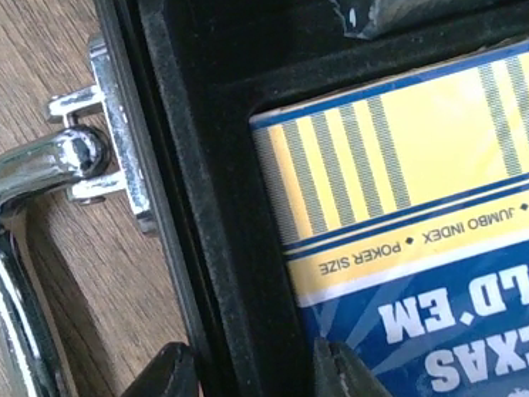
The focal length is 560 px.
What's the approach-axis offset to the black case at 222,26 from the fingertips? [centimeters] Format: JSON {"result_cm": 4.2}
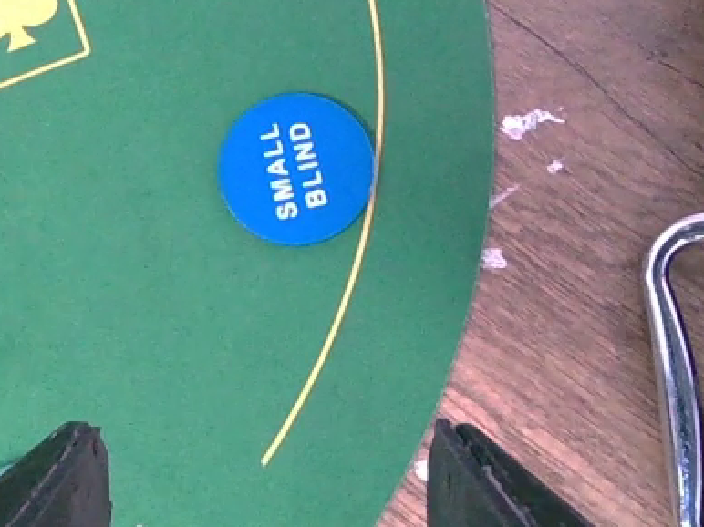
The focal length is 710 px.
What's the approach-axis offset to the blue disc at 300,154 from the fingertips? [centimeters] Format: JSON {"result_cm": 14.0}
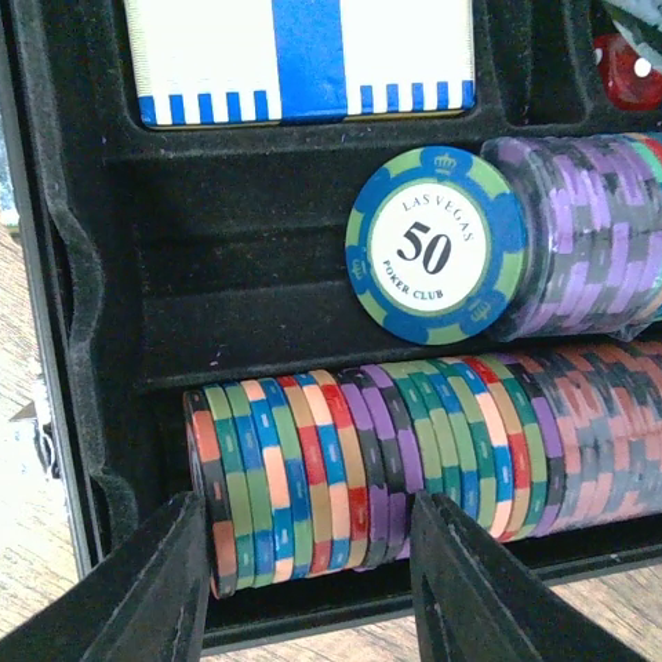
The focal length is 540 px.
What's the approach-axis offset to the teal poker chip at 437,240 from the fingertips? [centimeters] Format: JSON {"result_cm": 3.2}
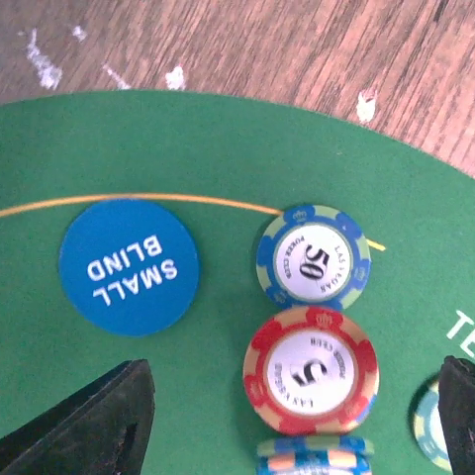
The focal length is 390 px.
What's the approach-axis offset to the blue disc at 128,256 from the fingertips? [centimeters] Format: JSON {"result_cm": 4.7}
